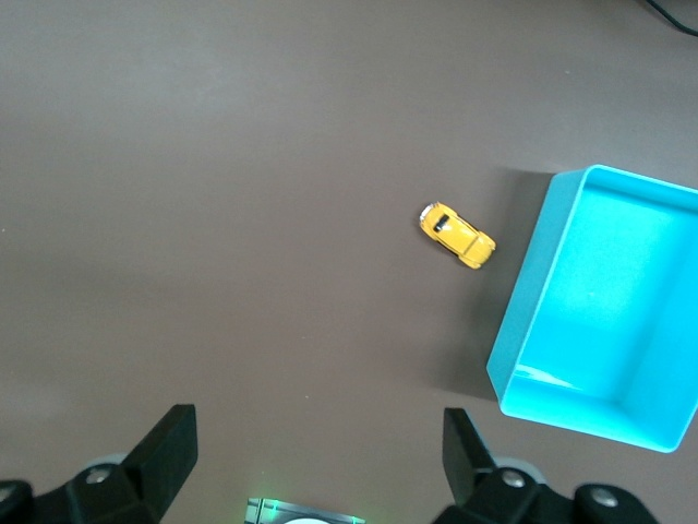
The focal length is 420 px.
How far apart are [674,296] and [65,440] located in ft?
3.061

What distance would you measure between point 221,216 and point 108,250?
174 millimetres

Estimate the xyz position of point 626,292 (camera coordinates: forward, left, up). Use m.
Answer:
(0.595, -0.391, -0.040)

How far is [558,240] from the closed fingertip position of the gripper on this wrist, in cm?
39.4

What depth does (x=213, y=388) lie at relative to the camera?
0.642 metres

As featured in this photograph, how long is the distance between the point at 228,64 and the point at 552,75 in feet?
1.379

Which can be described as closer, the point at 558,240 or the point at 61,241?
the point at 558,240

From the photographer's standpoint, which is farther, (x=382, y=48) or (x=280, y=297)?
(x=280, y=297)

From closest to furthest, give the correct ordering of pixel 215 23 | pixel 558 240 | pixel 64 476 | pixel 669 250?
pixel 558 240 < pixel 215 23 < pixel 669 250 < pixel 64 476

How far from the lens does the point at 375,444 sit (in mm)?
658

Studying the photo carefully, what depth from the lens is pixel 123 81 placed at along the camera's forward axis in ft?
1.809

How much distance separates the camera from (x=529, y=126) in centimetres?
55.5

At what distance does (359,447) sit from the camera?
65.9 centimetres

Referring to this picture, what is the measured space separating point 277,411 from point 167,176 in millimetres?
380

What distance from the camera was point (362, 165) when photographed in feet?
1.869

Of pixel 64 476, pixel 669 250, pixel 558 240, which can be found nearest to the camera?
pixel 558 240

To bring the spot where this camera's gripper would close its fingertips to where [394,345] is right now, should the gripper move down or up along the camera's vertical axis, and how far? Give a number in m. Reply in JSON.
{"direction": "down", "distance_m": 0.061}

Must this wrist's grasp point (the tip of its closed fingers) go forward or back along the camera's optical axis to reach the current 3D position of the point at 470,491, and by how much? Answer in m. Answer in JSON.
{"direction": "back", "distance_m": 0.051}

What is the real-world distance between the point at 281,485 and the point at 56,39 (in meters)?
0.714

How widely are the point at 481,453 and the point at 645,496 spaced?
769 mm

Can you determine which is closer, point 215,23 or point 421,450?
point 215,23

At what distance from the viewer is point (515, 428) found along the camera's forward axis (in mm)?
647

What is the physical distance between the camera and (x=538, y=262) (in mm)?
518

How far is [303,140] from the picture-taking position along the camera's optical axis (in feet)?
1.849

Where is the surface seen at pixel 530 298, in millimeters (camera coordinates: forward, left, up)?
(505, -214, -42)

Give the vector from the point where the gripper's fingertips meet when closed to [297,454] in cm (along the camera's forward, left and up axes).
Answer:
(50.0, 7.5, -24.2)

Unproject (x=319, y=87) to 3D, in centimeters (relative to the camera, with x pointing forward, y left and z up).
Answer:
(54.9, 4.3, 22.9)
